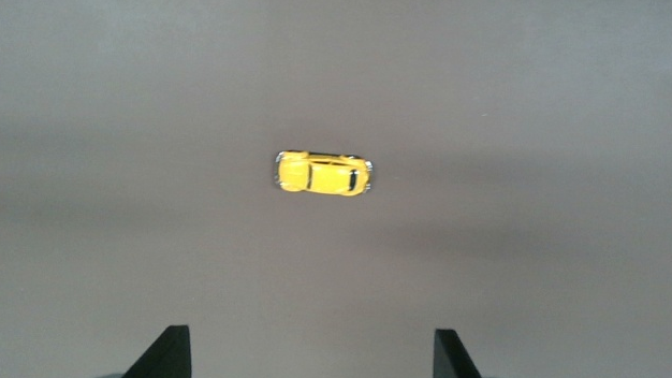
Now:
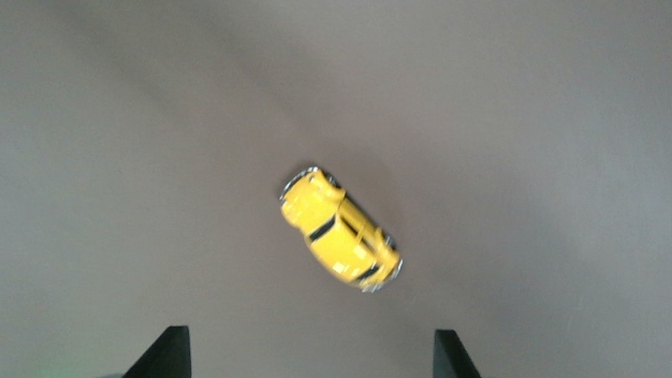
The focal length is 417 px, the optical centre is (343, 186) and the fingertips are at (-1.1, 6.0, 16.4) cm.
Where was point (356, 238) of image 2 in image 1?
[330, 165]
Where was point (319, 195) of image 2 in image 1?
[294, 162]
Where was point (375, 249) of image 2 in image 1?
[346, 163]
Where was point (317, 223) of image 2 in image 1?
[305, 176]
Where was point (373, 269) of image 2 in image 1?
[353, 175]
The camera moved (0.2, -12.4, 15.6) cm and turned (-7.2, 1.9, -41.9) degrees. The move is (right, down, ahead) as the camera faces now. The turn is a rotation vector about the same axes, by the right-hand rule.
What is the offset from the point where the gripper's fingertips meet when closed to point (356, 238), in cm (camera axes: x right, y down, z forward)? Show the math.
Same point in image 1: (330, 165)
Lens distortion: small
Corrected for the turn = (330, 165) rotated by (7.2, -1.9, 41.9) degrees = (353, 108)
Shift in y = 108 - 238 = -130 px
Pixels from centre = 108 - 186 = -78 px
Depth = (focal length × move down - pixels from centre × move ahead) / shift = (417 × (-12.4) - (-78) × 15.6) / (-130) = (-5170.8 - (-1216.8)) / (-130) = -3954 / (-130) = 30.4 cm
Right of the camera = (x - centre x) × depth / focal length = (356 - 343) × 30.4 / 417 = 0.9 cm
Down from the camera = (y - centre y) × depth / focal length = (238 - 186) × 30.4 / 417 = 3.8 cm
From the fingertips = (right, down, depth) - fingertips = (0.9, 3.8, 30.4) - (-1.1, 6.0, 16.4) = (2.0, -2.2, 14.0) cm
Between the fingers? no
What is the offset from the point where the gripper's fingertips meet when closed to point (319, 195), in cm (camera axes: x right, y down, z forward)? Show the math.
Same point in image 1: (294, 162)
Lens distortion: small
Corrected for the turn = (294, 162) rotated by (7.2, -1.9, 41.9) degrees = (328, 81)
Shift in y = 81 - 195 = -114 px
Pixels from centre = 81 - 186 = -105 px
Depth = (focal length × move down - pixels from centre × move ahead) / shift = (417 × (-12.4) - (-105) × 15.6) / (-114) = (-5170.8 - (-1638)) / (-114) = -3532.8 / (-114) = 31.0 cm
Right of the camera = (x - centre x) × depth / focal length = (319 - 343) × 31.0 / 417 = -1.8 cm
Down from the camera = (y - centre y) × depth / focal length = (195 - 186) × 31.0 / 417 = 0.7 cm
From the fingertips = (right, down, depth) - fingertips = (-1.8, 0.7, 31.0) - (-1.1, 6.0, 16.4) = (-0.7, -5.3, 14.6) cm
Between the fingers? no
